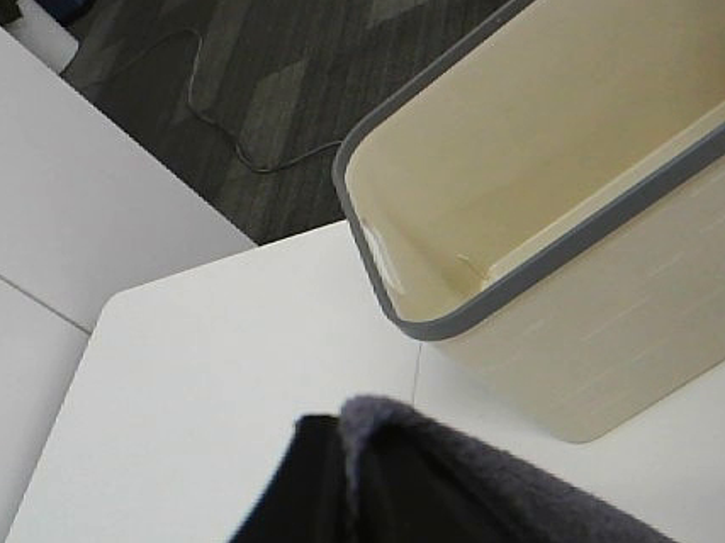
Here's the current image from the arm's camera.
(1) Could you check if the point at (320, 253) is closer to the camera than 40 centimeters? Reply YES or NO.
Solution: NO
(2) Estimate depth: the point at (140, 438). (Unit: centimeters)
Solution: About 99.1 centimeters.
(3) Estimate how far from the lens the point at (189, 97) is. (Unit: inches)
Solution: The depth is 122.1 inches.
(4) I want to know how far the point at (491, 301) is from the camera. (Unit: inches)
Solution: Estimated at 19.7 inches.
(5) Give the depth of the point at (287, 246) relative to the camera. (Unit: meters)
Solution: I'd say 1.024 meters.
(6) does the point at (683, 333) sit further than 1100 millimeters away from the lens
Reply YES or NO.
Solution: NO
